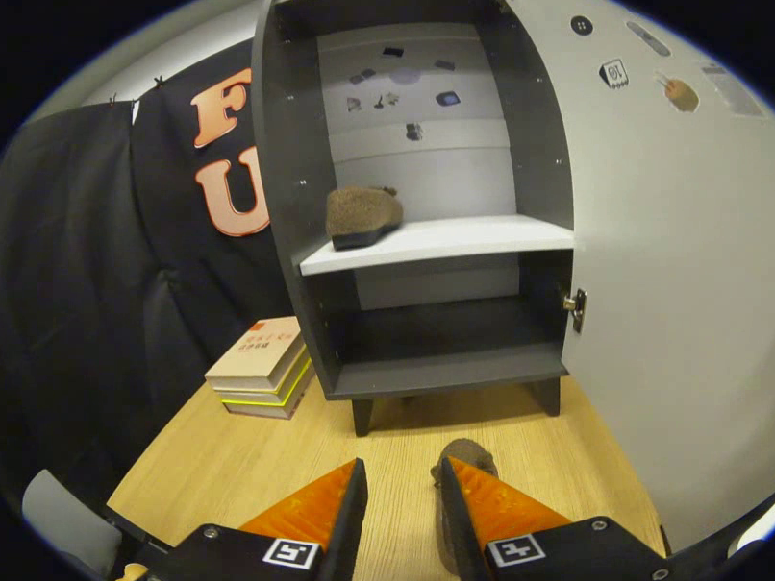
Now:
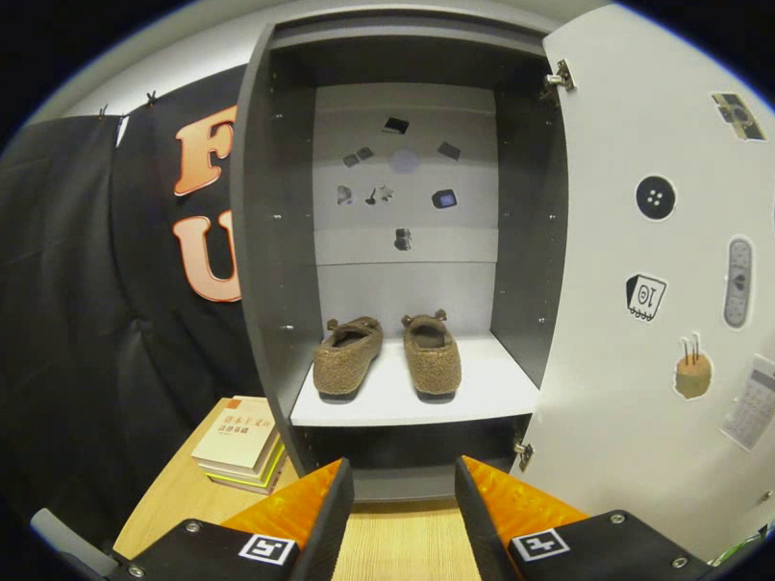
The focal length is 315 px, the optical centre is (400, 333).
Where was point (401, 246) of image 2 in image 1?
[413, 137]
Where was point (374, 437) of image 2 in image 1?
[405, 332]
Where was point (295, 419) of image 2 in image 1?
[307, 269]
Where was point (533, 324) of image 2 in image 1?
[551, 170]
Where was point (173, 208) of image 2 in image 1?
[194, 160]
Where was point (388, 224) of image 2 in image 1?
[398, 121]
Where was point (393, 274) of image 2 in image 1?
[409, 161]
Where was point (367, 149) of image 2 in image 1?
[370, 70]
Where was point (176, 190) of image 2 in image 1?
[195, 144]
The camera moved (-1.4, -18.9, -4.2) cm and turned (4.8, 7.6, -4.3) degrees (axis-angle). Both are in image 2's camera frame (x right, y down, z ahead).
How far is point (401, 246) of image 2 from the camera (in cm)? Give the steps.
Same point in image 1: (413, 137)
Lens distortion: too large to triangulate
Estimated depth: about 56.6 cm
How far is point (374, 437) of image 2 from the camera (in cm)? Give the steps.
Same point in image 1: (405, 332)
Lens distortion: too large to triangulate
Estimated depth: about 58.0 cm
